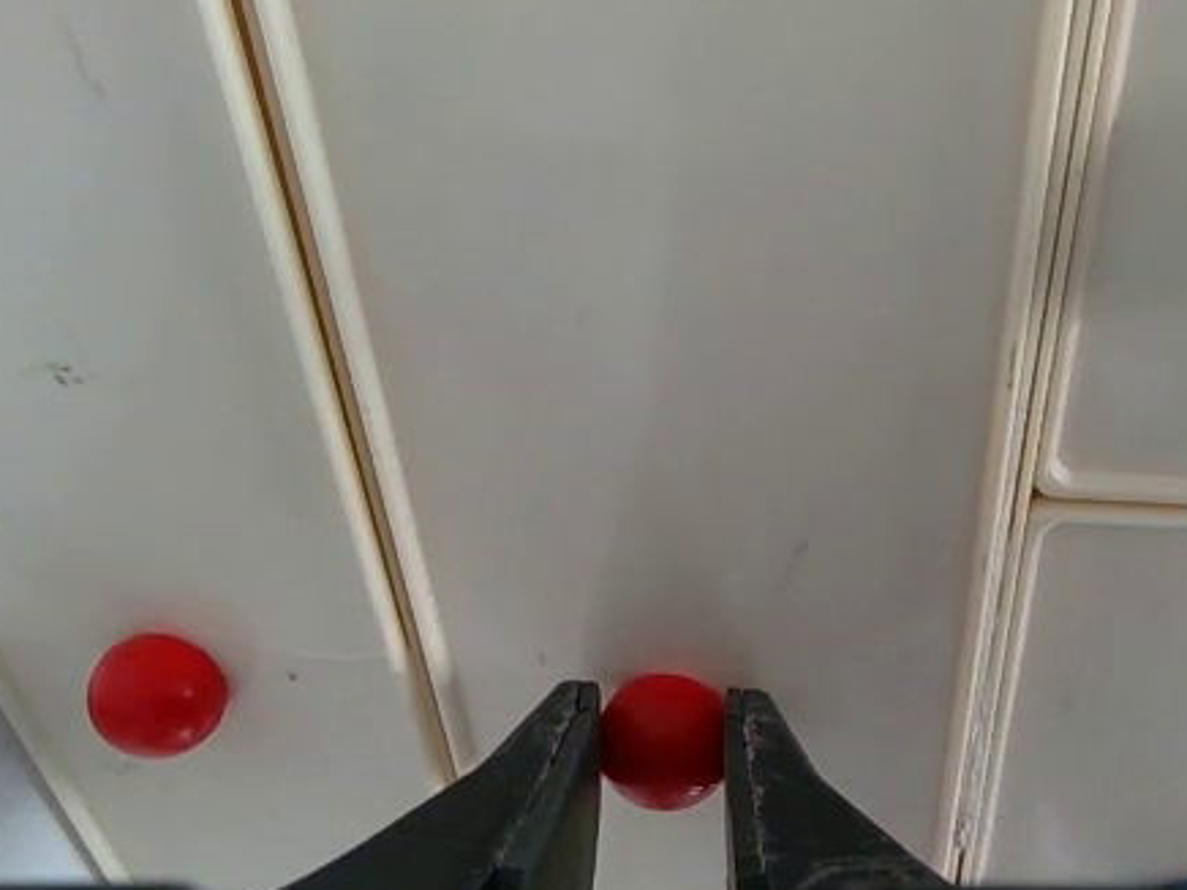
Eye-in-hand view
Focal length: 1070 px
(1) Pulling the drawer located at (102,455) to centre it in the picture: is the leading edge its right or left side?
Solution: Right
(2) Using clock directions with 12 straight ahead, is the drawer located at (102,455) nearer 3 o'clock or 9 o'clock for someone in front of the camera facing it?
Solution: 3 o'clock
